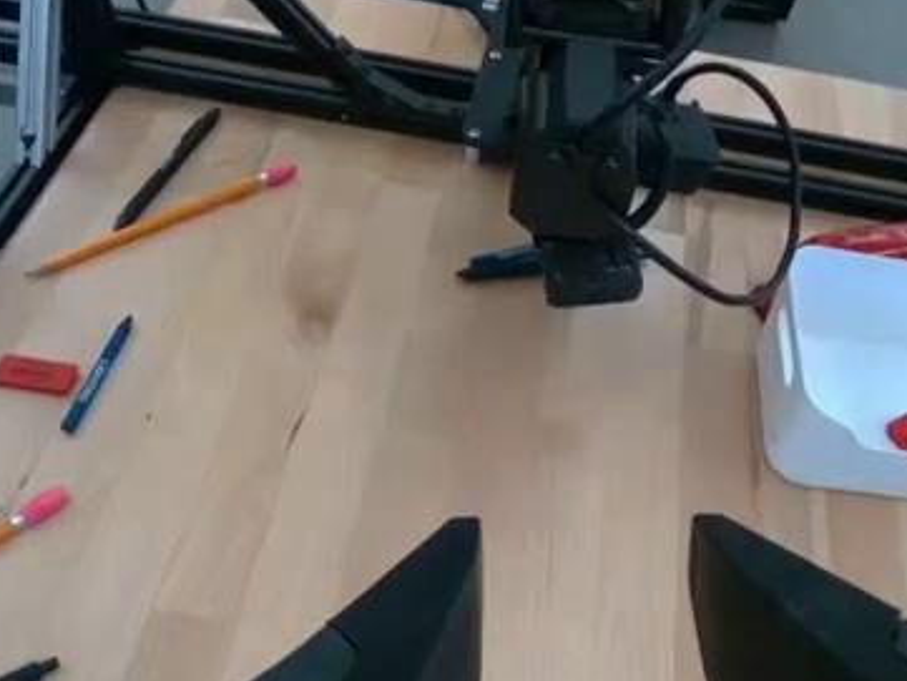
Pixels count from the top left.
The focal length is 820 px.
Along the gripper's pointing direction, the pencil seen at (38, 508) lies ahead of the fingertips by 30.6 centimeters.
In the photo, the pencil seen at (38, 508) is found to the left of the gripper.
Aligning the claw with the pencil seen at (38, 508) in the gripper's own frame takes 28.0 centimeters left and 15.0 centimeters down.
